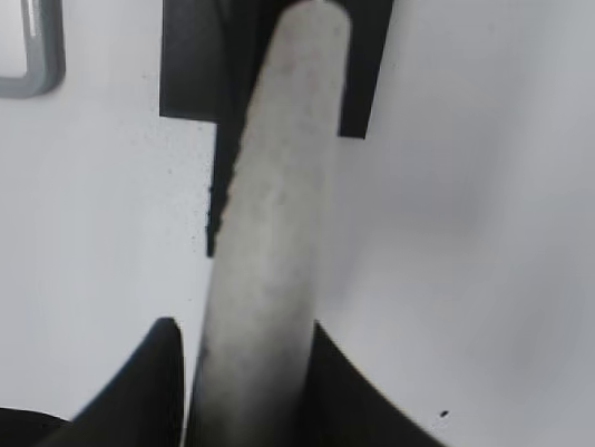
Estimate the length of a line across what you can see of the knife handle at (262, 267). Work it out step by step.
Real span ≈ 1.6 cm
Edge pixels: (213, 260), (317, 276)
Apparent span = √((317 - 213)² + (276 - 260)²) = 105 px
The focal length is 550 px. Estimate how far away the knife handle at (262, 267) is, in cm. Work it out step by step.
Distance = focal length × real span / apparent span = 550 × 1.6 / 105 = 8.4 cm
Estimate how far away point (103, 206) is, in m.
0.22
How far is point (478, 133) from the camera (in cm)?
20.4
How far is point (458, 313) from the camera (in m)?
0.24
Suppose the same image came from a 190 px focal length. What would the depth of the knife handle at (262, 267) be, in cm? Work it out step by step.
Distance = focal length × real span / apparent span = 190 × 1.6 / 105 = 2.9 cm
